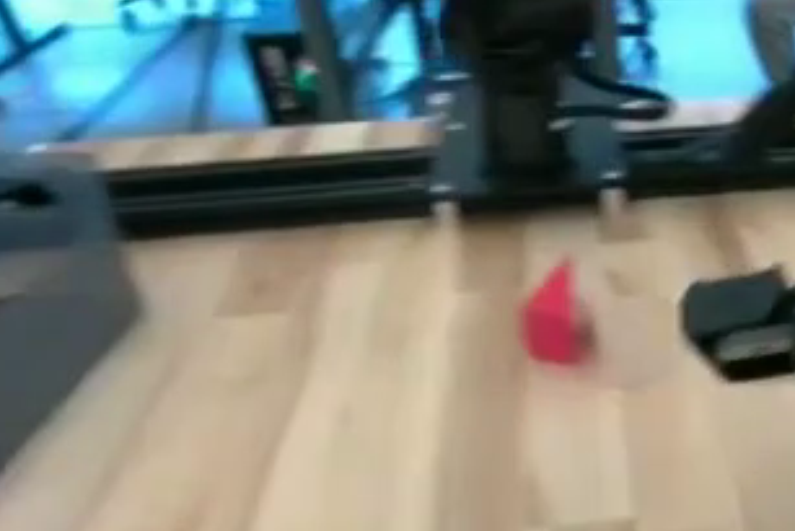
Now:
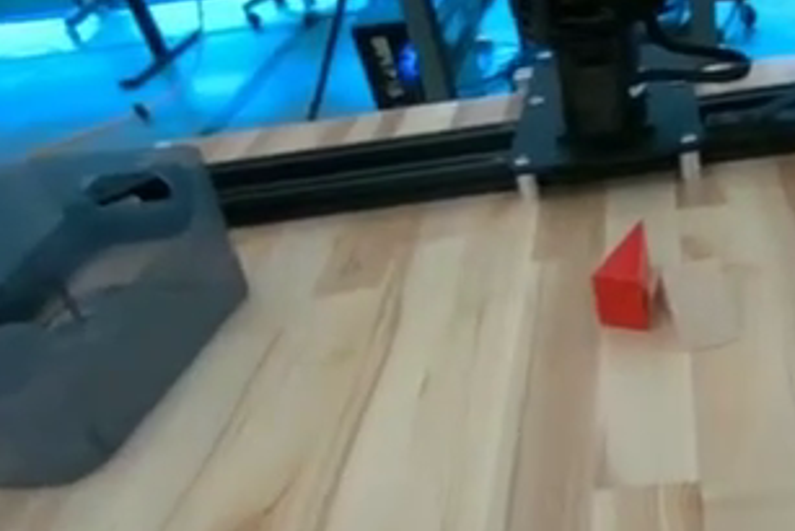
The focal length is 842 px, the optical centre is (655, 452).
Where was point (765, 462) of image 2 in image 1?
[699, 500]
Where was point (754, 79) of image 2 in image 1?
[673, 119]
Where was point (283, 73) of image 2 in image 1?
[159, 77]
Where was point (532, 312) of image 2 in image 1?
[454, 342]
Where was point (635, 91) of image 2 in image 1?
[558, 124]
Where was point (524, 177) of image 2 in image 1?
[443, 204]
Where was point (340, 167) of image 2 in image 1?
[244, 183]
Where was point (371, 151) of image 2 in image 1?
[276, 168]
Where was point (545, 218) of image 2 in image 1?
[464, 247]
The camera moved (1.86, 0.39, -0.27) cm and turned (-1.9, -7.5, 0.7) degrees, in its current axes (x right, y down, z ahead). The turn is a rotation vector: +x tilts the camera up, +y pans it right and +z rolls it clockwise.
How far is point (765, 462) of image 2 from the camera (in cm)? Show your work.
Match in image 1: (699, 500)
Lens distortion: small
Corrected for the turn = (699, 500) rotated by (1.9, 7.5, -0.7) degrees = (811, 471)
Disparity in x = 811 - 765 = 46 px
Pixels from centre = 811 - 655 = 156 px
Depth = (focal length * move right - pixels from centre * move ahead) / disparity = (842 * 1.86 - 156 * (-0.27)) / 46 = (1566.12 - (-42.12)) / 46 = 1608.24 / 46 = 35.0 cm
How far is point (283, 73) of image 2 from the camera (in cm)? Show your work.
Match in image 1: (159, 77)
Lens distortion: small
Corrected for the turn = (159, 77) rotated by (1.9, 7.5, -0.7) degrees = (287, 74)
Disparity in x = 287 - 283 = 4 px, too small to triangulate
Depth ≈ 358.6 cm
